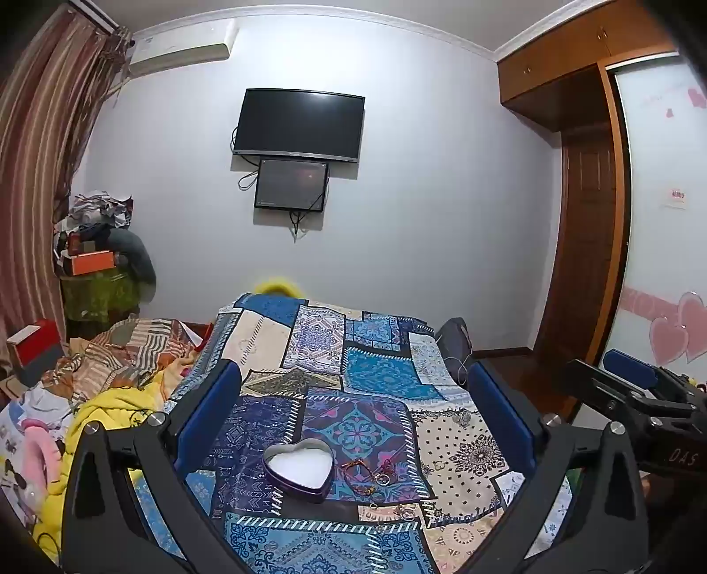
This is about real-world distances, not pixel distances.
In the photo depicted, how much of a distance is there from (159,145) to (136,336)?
4.116 feet

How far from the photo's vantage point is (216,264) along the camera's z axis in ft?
4.95

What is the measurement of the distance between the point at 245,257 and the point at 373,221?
2.633 ft

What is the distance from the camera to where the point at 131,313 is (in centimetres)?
133.8

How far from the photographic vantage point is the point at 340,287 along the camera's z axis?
167.1 cm

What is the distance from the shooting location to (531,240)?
5.958 feet

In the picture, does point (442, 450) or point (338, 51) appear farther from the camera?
point (338, 51)

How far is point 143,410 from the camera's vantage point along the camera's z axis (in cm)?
39.3

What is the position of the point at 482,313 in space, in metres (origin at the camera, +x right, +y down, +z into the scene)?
(0.966, 0.216, 1.886)

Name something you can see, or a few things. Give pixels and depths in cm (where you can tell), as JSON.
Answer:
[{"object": "patchwork cloth", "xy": [354, 389]}, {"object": "red-brown string bracelet", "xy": [358, 475]}, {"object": "heart-shaped tin", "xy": [298, 467], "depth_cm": 30.2}, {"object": "wardrobe", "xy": [592, 221]}]

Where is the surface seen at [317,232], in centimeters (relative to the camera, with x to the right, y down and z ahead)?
(-21.8, -31.0, 156.9)

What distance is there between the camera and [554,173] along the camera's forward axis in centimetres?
172.6

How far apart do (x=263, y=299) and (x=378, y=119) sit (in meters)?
1.29

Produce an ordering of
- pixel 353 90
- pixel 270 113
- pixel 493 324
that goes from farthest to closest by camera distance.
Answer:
pixel 493 324 → pixel 353 90 → pixel 270 113

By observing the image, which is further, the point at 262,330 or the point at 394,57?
the point at 394,57

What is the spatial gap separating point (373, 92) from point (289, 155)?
695mm

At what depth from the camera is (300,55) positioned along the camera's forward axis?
4.151ft

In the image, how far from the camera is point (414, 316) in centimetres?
179.2
